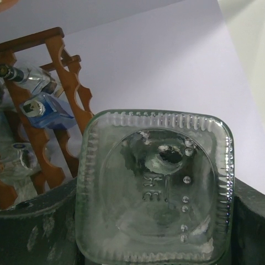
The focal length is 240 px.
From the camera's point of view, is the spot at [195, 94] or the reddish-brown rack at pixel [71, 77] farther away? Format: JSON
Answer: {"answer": "spot at [195, 94]"}
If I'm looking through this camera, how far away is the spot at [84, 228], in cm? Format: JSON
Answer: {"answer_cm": 8.8}
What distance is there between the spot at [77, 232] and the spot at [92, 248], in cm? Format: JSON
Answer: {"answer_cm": 0.8}
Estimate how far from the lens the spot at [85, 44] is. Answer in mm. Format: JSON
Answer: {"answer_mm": 950}
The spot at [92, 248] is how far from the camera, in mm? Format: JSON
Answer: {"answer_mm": 85}
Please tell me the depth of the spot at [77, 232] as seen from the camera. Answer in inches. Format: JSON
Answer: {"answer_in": 3.4}
